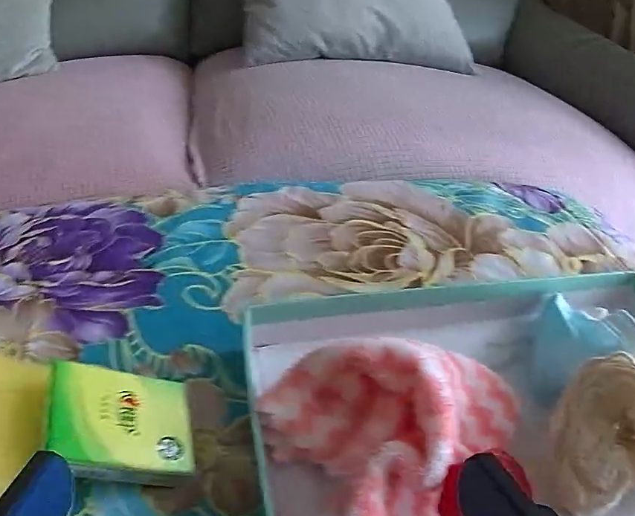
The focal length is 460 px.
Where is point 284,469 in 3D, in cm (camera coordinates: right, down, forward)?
(-1.3, 9.2, 18.4)

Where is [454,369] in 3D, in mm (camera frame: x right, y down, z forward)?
(65, 50, 203)

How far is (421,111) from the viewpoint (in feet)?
1.805

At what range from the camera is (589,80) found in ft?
2.540

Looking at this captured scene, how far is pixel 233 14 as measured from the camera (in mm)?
797

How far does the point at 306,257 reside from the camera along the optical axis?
11.93 inches

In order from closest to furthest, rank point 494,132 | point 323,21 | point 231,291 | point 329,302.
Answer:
point 329,302
point 231,291
point 494,132
point 323,21

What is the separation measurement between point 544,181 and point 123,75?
60.5cm

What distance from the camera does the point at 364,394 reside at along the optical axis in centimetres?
18.8

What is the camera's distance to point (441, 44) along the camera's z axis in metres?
0.717

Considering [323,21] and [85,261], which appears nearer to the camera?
[85,261]

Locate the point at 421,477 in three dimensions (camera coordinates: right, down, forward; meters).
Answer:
(0.041, 0.080, 0.153)

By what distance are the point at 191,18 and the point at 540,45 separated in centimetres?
75.9

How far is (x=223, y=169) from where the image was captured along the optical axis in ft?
1.470

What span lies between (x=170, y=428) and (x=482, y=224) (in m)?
0.291

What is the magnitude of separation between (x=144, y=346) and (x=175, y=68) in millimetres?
670

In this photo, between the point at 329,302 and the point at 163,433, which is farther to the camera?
the point at 329,302

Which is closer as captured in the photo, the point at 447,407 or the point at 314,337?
the point at 447,407

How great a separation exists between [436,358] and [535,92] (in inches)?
31.25

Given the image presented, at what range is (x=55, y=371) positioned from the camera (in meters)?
0.160

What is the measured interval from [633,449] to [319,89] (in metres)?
0.532

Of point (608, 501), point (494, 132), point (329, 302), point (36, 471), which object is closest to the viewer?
point (36, 471)

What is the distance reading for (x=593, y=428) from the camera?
171 millimetres
